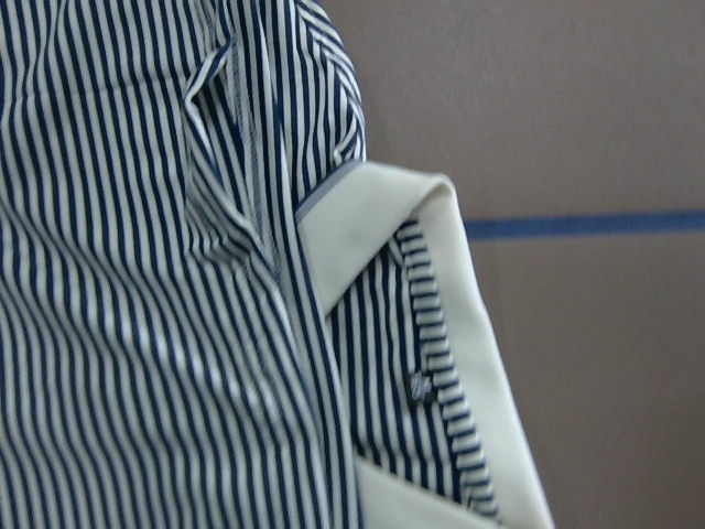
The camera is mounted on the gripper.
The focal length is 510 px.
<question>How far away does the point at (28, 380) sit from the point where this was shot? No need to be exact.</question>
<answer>Estimated at 21 cm.</answer>
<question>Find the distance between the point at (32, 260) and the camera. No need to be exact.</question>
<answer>It's about 22 cm away.</answer>
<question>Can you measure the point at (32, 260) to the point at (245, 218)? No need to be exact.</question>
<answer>~9 cm</answer>
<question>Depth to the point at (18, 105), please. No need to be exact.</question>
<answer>The camera is 24 cm from the point at (18, 105).</answer>
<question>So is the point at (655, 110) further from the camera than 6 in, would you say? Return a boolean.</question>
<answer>True</answer>
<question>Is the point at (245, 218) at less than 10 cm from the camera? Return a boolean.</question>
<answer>False</answer>
